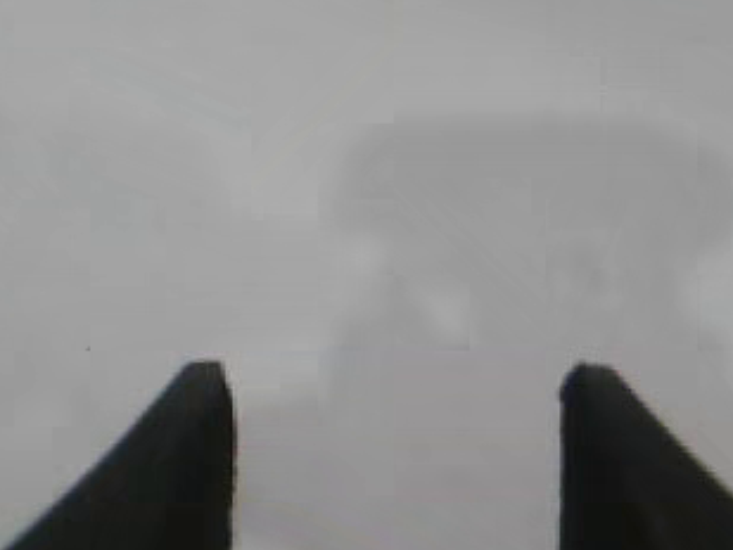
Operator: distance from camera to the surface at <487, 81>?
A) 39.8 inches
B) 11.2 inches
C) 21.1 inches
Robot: B
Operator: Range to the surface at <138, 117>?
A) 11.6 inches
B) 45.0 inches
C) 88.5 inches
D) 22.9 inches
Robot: A
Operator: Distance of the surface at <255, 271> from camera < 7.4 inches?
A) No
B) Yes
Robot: A
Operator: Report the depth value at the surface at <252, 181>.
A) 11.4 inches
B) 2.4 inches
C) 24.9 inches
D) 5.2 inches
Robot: A
